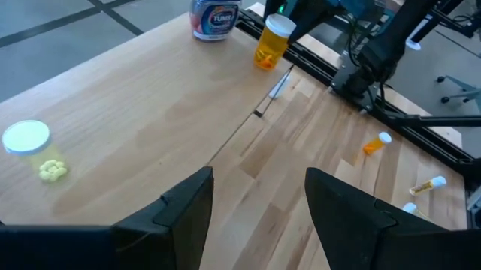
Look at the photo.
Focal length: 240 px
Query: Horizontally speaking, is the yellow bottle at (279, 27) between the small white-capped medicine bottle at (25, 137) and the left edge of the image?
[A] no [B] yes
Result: A
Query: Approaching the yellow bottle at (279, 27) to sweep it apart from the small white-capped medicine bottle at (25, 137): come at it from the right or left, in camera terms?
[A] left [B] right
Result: A
